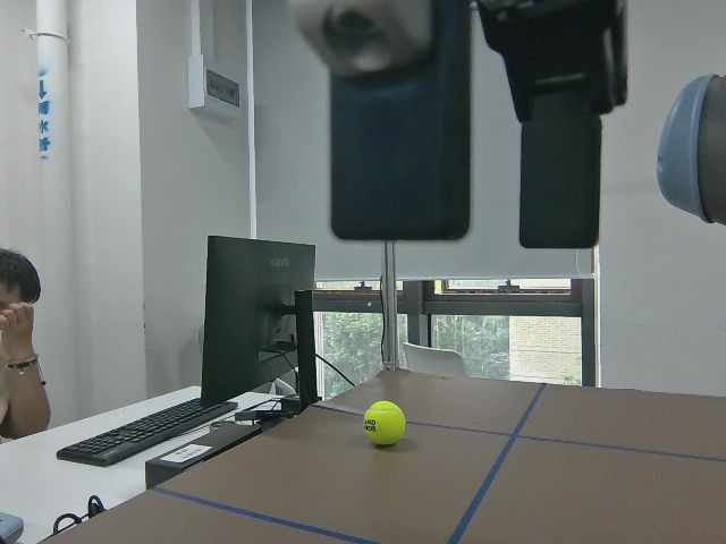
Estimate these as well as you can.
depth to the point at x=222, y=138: 2.72 meters
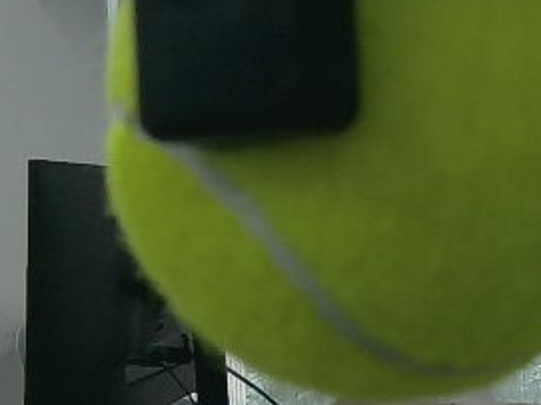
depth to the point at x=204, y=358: 1.19 meters
